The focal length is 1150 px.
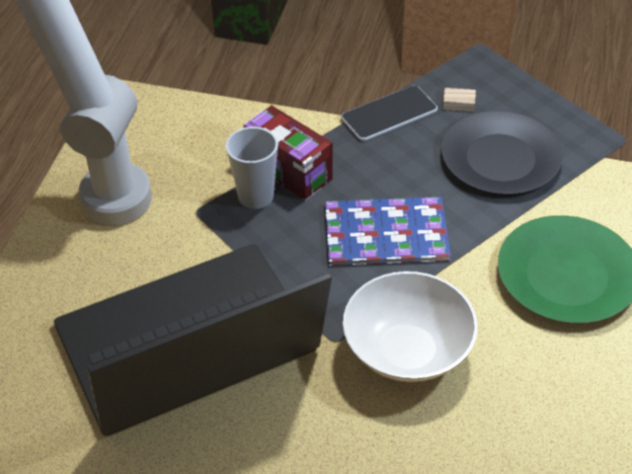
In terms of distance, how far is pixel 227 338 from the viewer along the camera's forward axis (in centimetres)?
142.1

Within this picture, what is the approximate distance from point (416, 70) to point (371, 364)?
189.8 cm

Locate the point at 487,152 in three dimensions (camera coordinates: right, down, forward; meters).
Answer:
(0.273, -0.134, 1.838)

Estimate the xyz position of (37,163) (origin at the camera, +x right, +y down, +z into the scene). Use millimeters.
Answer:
(-741, -195, 3068)

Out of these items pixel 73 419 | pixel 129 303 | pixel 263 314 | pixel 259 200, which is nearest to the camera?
pixel 263 314

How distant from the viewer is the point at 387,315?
161.3cm

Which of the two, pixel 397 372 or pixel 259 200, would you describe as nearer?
pixel 397 372

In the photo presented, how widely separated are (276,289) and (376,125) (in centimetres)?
37.9

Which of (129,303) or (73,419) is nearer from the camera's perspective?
(73,419)

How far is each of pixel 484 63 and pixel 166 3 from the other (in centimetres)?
176.0

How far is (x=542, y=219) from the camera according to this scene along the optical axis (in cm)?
171.9

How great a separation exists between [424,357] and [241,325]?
0.966 feet

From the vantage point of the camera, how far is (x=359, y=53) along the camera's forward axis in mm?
3352

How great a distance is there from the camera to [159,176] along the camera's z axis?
182.2 centimetres

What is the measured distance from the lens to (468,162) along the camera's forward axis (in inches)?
71.79

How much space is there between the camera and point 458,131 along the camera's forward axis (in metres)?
1.856

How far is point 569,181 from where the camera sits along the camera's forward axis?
1.798 metres
